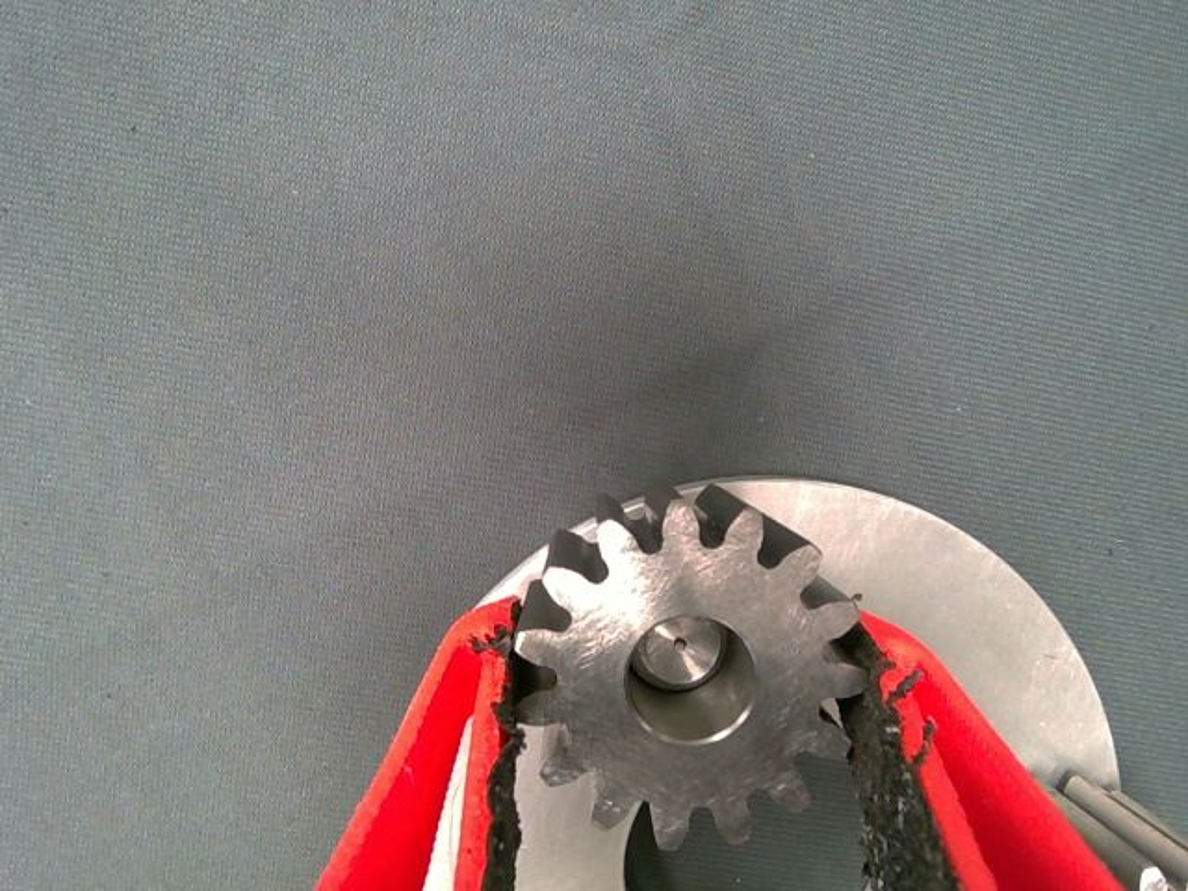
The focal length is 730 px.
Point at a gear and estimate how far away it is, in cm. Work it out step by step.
Position in the image: (698, 676)
Endpoints: (670, 490), (704, 805)
Span in pixels = sqrt((704 - 670)^2 + (805 - 490)^2) = 317 px
Physical span: about 3.7 cm
Depth = focal length * physical span / span in pixels = 730 * 3.7 / 317 = 8.5 cm
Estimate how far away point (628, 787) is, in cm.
8.4
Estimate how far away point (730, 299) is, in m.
0.13
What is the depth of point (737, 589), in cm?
8.0
